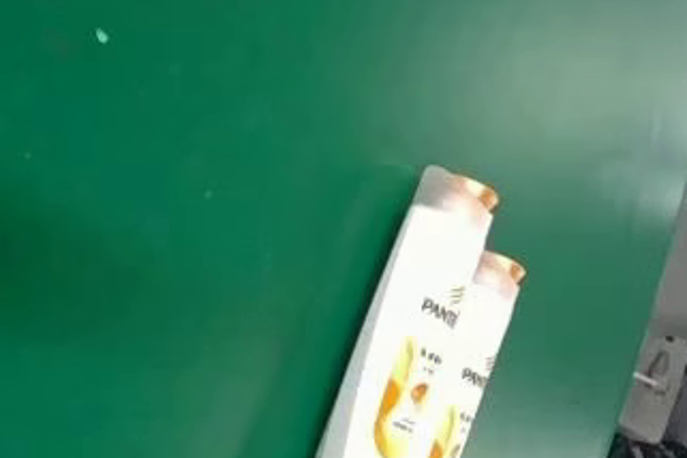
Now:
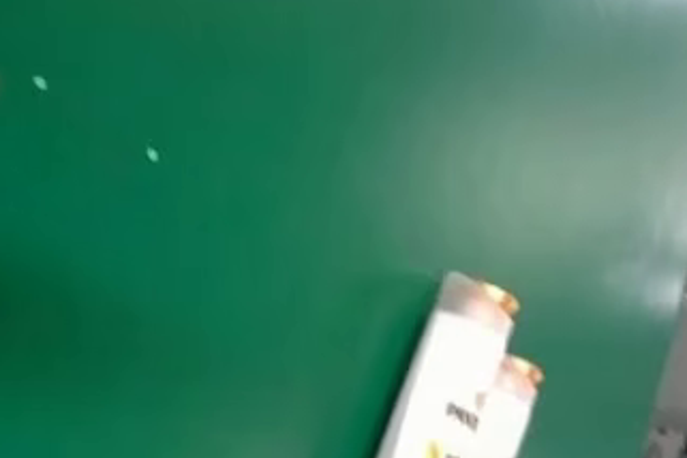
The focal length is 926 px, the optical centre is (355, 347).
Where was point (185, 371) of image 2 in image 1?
[147, 261]
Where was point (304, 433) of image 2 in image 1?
[277, 327]
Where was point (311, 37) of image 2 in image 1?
out of view
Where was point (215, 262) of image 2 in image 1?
[175, 150]
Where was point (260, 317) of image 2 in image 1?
[225, 208]
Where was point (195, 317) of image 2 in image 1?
[156, 207]
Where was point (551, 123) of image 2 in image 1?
[540, 12]
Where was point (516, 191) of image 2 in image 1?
[502, 84]
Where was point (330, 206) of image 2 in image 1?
[299, 95]
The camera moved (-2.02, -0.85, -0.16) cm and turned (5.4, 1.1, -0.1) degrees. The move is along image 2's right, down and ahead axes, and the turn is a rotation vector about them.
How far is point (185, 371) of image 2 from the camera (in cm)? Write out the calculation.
Match in image 1: (147, 261)
Lens distortion: small
Without the rotation = (147, 261) rotated by (-5.4, -1.1, 0.1) degrees = (129, 348)
Disparity in x = 129 - 185 = -56 px
Pixels from centre = 129 - 355 = -226 px
Depth = (focal length * move right - pixels from centre * move ahead) / disparity = (926 * (-2.02) - (-226) * (-0.16)) / (-56) = (-1870.52 - 36.16) / (-56) = -1906.68 / (-56) = 34.0 cm
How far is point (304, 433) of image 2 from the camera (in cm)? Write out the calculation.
Match in image 1: (277, 327)
Lens distortion: small
Without the rotation = (277, 327) rotated by (-5.4, -1.1, 0.1) degrees = (259, 414)
Disparity in x = 259 - 304 = -45 px
Pixels from centre = 259 - 355 = -96 px
Depth = (focal length * move right - pixels from centre * move ahead) / disparity = (926 * (-2.02) - (-96) * (-0.16)) / (-45) = (-1870.52 - 15.36) / (-45) = -1885.88 / (-45) = 41.9 cm
